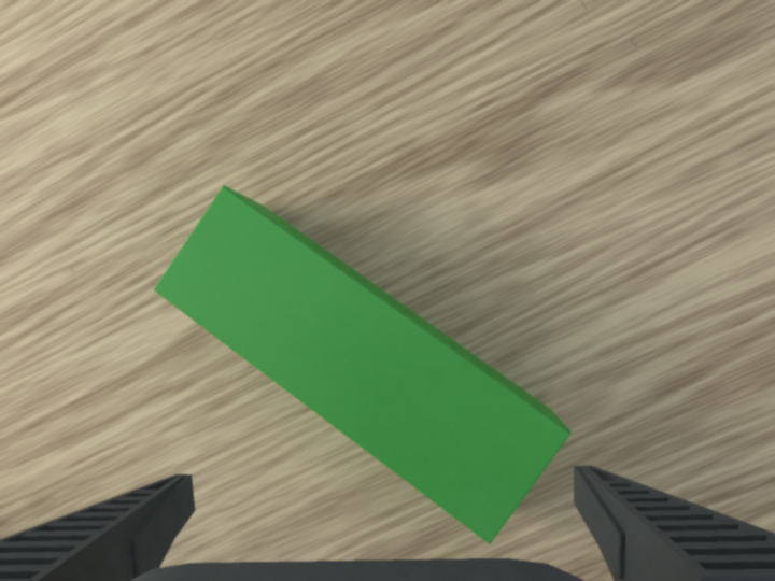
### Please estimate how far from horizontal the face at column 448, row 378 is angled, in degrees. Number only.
0

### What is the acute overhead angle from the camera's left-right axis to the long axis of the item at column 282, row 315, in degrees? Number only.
35

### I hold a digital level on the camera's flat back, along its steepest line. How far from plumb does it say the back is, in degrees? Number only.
82

